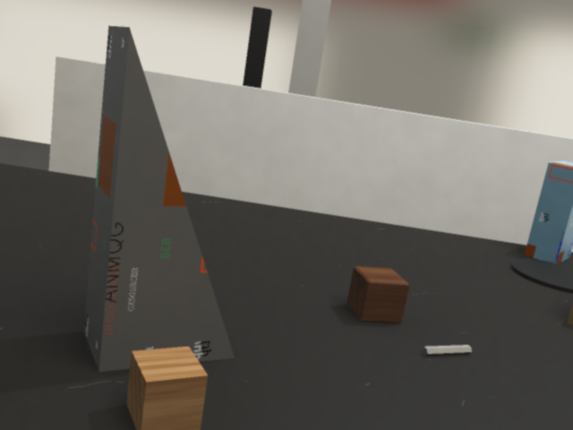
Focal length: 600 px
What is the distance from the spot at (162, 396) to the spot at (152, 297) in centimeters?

6.2 centimetres

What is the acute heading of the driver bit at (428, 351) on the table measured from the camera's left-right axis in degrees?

21°

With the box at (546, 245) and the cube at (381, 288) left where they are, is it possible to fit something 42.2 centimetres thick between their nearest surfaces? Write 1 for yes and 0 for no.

0

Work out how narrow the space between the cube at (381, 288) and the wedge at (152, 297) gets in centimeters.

10.8 centimetres

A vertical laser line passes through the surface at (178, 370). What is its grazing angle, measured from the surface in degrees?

90°

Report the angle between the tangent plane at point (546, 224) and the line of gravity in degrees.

0°

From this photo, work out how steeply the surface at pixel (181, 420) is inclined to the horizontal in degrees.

90°

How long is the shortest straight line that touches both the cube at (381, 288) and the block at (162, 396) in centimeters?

16.1 centimetres

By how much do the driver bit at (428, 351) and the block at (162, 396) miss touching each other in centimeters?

16.3 centimetres

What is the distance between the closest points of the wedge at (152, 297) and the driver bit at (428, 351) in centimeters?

12.4 centimetres

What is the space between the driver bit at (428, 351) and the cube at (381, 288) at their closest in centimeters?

4.1 centimetres

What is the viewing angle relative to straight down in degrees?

76°

